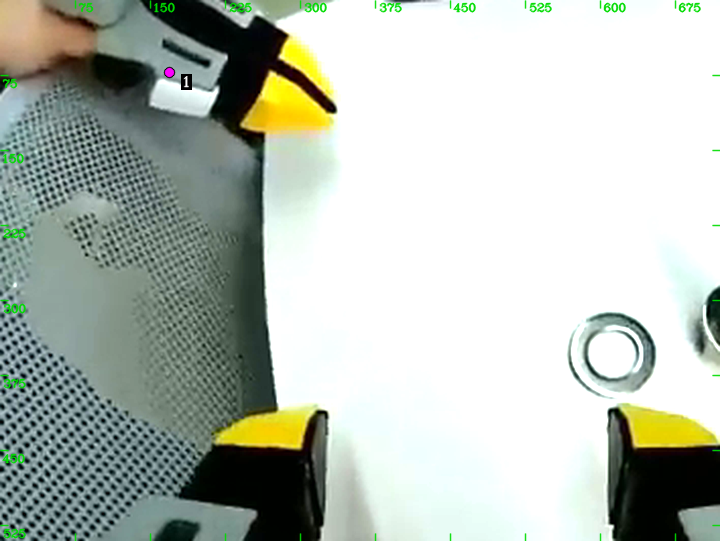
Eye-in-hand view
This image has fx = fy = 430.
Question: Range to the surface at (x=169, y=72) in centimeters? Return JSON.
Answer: {"answer_cm": 16.3}

